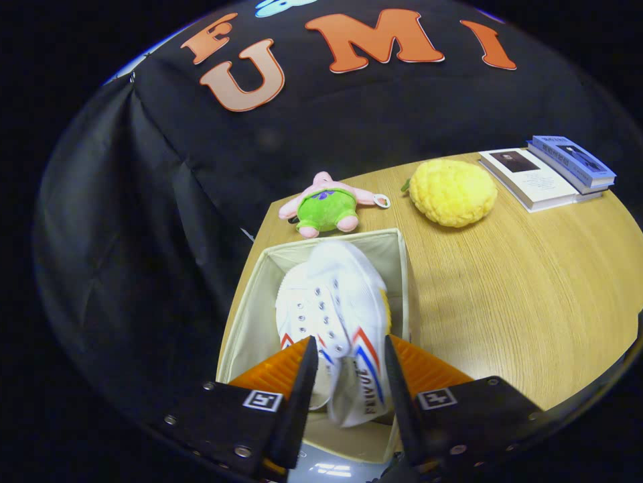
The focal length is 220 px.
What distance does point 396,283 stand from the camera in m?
0.288

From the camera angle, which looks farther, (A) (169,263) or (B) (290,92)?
(A) (169,263)

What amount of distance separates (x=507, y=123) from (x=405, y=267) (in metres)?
0.756

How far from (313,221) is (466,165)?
1.125 ft

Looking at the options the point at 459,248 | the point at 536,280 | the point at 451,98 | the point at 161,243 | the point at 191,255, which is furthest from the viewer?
the point at 191,255

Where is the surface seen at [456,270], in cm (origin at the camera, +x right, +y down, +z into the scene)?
(22.5, 5.4, 31.7)

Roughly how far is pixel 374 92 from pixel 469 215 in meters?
0.499

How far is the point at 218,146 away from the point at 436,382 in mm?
911

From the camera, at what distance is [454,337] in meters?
0.243

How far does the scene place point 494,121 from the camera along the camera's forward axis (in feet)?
1.446

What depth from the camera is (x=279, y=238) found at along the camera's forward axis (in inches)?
24.27

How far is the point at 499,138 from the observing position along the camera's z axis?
18.90 inches

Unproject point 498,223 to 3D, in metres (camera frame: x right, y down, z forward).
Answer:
(0.347, -0.047, 0.331)

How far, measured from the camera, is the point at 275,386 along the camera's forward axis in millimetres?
81

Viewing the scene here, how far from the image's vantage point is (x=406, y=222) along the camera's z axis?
442 mm

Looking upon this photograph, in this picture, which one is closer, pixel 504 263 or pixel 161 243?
pixel 504 263

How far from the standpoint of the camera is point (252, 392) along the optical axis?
6.7 cm
